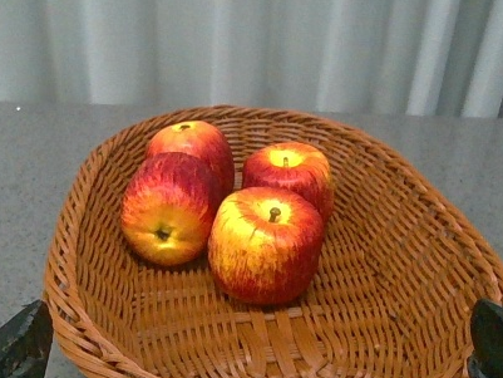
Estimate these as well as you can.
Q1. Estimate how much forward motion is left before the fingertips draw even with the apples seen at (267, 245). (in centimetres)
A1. 15.1 centimetres.

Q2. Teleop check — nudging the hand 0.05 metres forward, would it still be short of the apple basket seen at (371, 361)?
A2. Yes.

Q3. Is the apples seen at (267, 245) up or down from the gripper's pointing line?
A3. Down.

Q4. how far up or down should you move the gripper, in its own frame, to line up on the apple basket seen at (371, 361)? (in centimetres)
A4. Down: 14.0 centimetres.

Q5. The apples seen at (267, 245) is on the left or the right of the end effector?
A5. Right.

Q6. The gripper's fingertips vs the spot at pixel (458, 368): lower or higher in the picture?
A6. Higher.

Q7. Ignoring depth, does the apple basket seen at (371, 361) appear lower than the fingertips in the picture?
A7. Yes.

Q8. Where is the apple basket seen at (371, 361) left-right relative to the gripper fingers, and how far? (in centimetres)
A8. Right: 8.0 centimetres.

